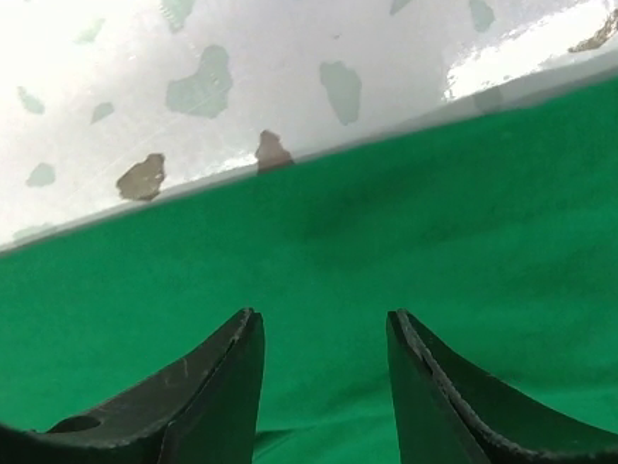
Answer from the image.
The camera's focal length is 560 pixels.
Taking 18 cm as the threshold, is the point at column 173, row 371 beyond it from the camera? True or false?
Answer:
False.
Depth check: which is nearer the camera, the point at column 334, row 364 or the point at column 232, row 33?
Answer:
point at column 232, row 33
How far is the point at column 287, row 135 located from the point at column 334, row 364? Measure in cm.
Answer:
8.5
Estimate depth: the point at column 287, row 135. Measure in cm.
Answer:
15.3
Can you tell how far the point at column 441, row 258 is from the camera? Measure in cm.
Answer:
16.7
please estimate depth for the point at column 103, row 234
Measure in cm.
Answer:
17.5
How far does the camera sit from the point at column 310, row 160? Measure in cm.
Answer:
15.6
